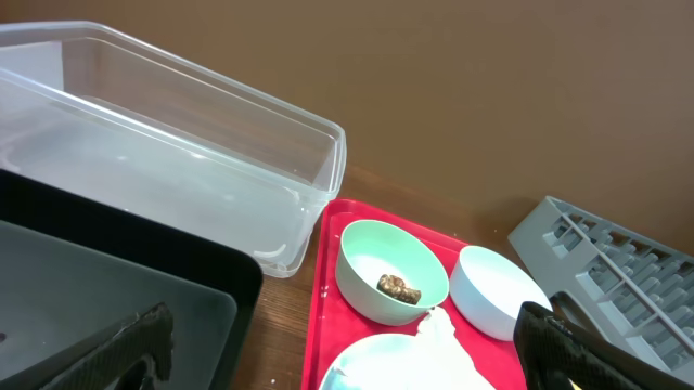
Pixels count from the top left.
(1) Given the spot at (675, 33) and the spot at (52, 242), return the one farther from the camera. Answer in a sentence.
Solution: Looking at the spot at (675, 33) and the spot at (52, 242), the one further back is the spot at (675, 33).
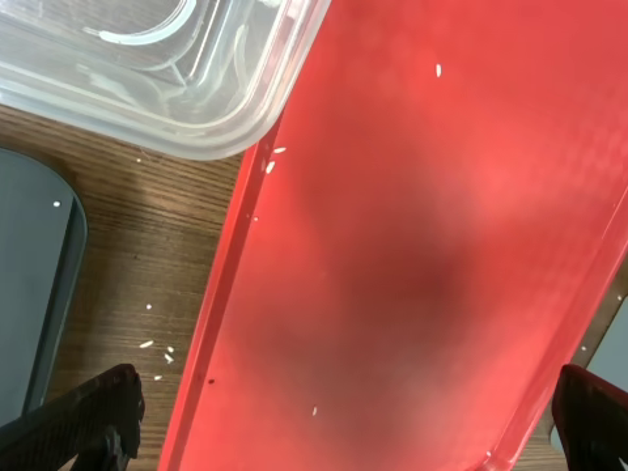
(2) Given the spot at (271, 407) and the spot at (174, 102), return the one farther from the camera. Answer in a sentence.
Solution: Looking at the spot at (271, 407) and the spot at (174, 102), the one further back is the spot at (271, 407).
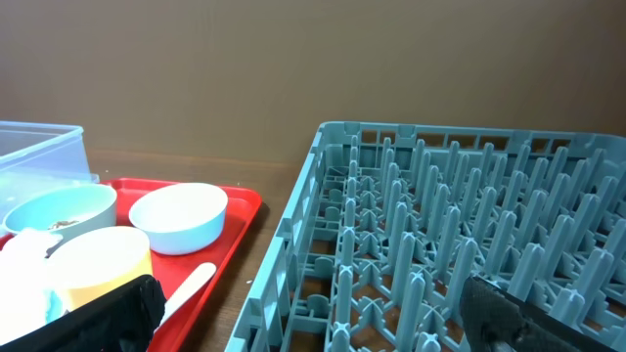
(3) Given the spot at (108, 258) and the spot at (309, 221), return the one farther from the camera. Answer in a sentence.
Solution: Looking at the spot at (108, 258) and the spot at (309, 221), the one further back is the spot at (309, 221).
